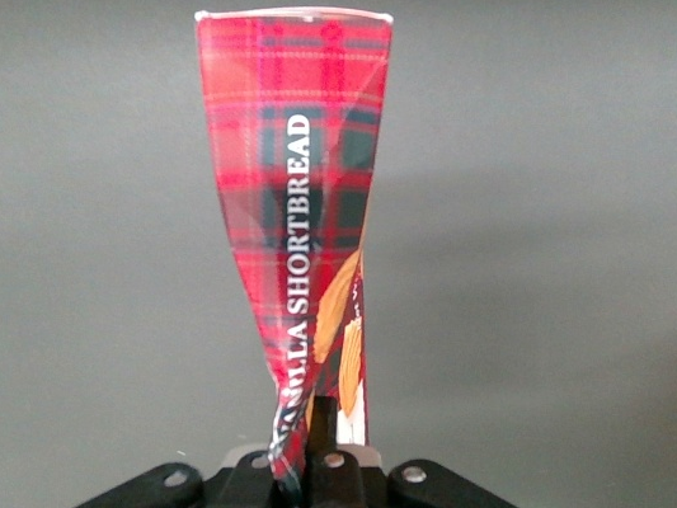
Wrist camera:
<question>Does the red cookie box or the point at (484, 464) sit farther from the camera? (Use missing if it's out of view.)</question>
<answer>The point at (484, 464)</answer>
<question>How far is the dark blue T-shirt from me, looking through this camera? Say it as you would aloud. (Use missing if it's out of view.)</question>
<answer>missing</answer>
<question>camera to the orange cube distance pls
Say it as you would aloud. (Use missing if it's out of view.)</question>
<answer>missing</answer>
